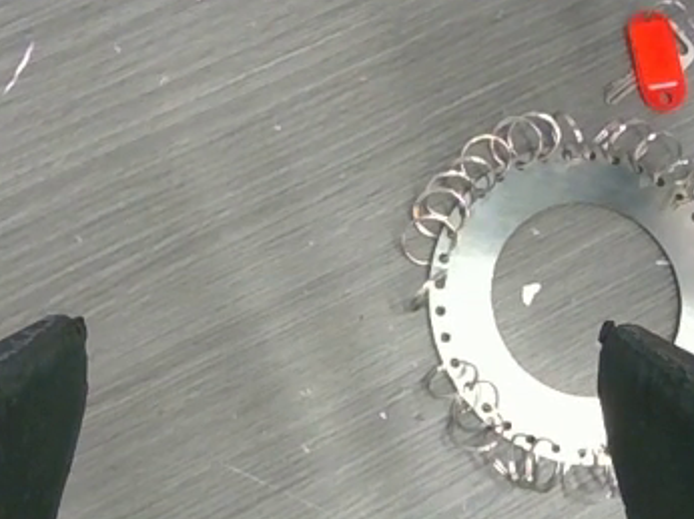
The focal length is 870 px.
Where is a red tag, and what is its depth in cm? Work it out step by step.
Position in the image: (658, 75)
Edges: (649, 11), (665, 110)
Apparent size = √((665 − 649)² + (110 − 11)²) = 100 px
Physical size ≈ 4.7 cm
Distance = focal length × physical size / apparent size = 870 × 4.7 / 100 = 40.9 cm
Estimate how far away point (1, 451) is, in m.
0.112
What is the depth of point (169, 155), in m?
0.371
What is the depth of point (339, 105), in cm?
38.4
